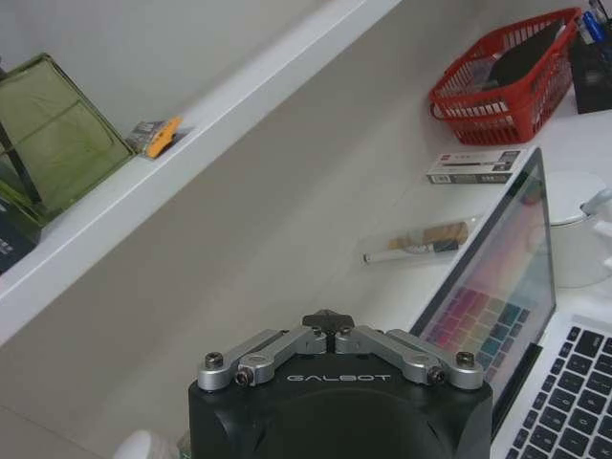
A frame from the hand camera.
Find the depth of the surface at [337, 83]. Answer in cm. About 56.0 centimeters.
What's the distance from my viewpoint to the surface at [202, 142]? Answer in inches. Looks like 9.9 inches.
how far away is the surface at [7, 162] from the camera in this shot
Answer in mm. Roughly 268 millimeters.
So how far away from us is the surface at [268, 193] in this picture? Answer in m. The camera is 0.534 meters from the surface at [268, 193].
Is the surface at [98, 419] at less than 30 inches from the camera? Yes
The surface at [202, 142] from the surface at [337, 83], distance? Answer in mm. It comes to 367 millimeters.
